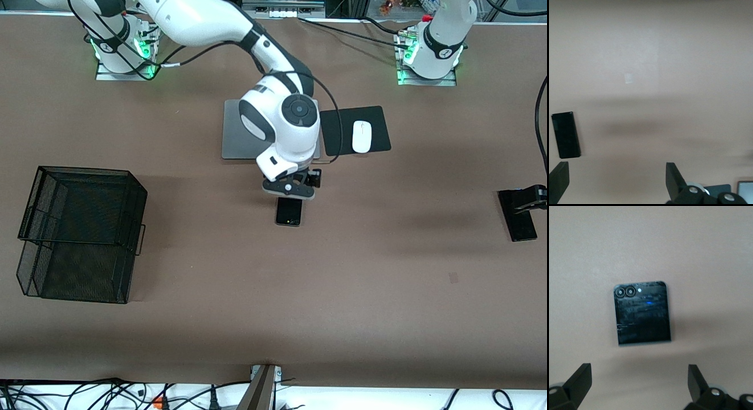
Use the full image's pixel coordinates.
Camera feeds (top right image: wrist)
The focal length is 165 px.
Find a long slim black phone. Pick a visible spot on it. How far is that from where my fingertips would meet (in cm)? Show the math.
Where the fingertips would meet: pixel (617, 166), depth ≈ 16.4 cm
Long slim black phone: pixel (566, 134), depth ≈ 54.7 cm
Forward = object depth - fingertip depth = 54.7 - 16.4 = 38.3 cm
Right of the fingertips ≈ -19.6 cm
Down from the fingertips ≈ 4.0 cm
Total distance = √(forward² + right² + down²) = √(38.3² + (-19.6)² + 4.0²) = 43.2 cm
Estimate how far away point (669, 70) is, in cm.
50.8
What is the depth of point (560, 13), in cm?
48.9
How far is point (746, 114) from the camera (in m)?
0.53
